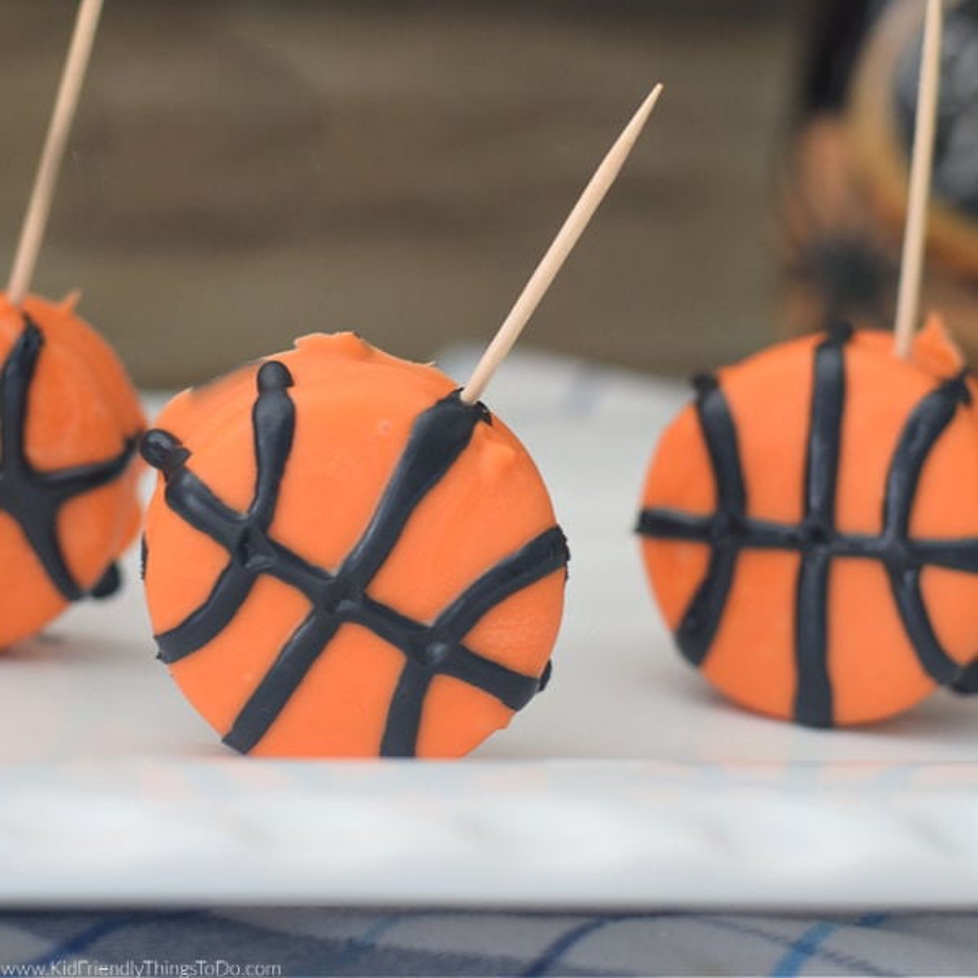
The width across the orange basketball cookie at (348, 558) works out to 5 centimeters.
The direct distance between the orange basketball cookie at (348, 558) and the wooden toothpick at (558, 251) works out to 4 centimeters.
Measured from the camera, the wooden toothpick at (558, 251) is 31 centimeters away.
